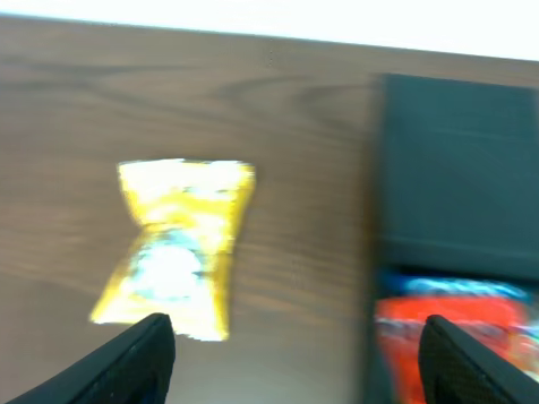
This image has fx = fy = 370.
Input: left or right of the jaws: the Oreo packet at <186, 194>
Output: left
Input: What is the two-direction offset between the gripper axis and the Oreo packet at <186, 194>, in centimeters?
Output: left: 10.3 cm / down: 7.4 cm
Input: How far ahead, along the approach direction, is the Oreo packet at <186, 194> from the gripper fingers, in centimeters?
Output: 24.9 cm
